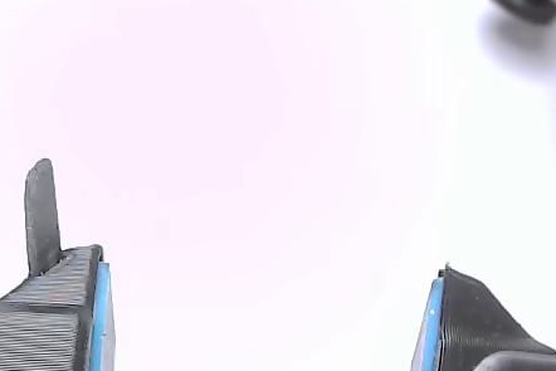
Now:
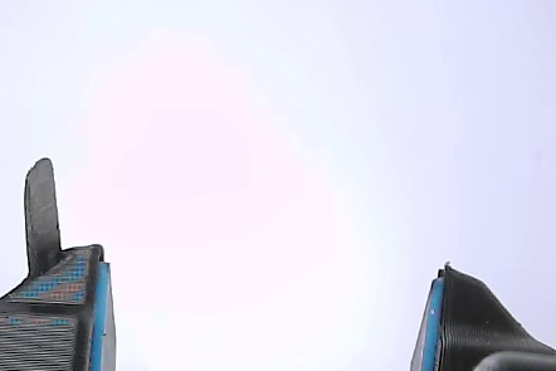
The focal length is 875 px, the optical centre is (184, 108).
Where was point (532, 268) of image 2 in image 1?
[374, 367]
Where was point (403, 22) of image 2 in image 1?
[253, 178]
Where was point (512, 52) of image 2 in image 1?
[349, 193]
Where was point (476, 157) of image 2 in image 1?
[320, 284]
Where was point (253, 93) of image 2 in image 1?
[133, 250]
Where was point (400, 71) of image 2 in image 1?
[253, 220]
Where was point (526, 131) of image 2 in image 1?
[363, 258]
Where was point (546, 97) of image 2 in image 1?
[381, 227]
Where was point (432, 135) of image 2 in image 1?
[281, 270]
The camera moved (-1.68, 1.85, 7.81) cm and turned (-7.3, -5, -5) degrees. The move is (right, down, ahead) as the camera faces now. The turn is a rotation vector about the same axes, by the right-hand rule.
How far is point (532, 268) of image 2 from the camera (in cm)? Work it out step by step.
In image 1: (374, 367)
Lens distortion: too large to triangulate
Estimated depth ≈ 27.3 cm
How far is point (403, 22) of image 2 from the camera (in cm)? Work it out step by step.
In image 1: (253, 178)
Lens distortion: too large to triangulate
Estimated depth ≈ 32.0 cm
